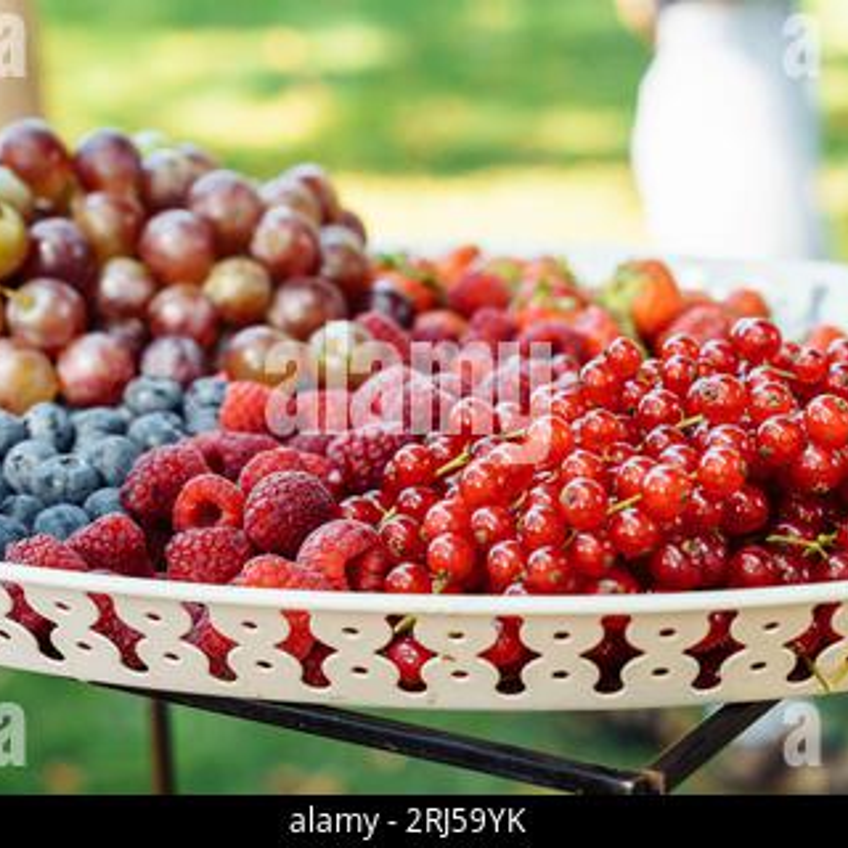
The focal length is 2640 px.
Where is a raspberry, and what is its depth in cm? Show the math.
Location: (279, 573)
Opposite edges: (242, 571), (332, 584)
Size in pixels = √((332 - 242)² + (584 - 571)²) = 91 px
Real size ≈ 1.9 cm
Distance from the camera = focal length × real size / size in pixels = 2640 × 1.9 / 91 = 55.1 cm
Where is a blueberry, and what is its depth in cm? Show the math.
Location: (64, 480)
Opposite edges: (33, 480), (99, 478)
Size in pixels = √((99 - 33)² + (480 - 478)²) = 66 px
Real size ≈ 1.5 cm
Distance from the camera = focal length × real size / size in pixels = 2640 × 1.5 / 66 = 60.0 cm
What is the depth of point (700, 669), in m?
0.546
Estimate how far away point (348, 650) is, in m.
0.536
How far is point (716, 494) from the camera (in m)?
0.546
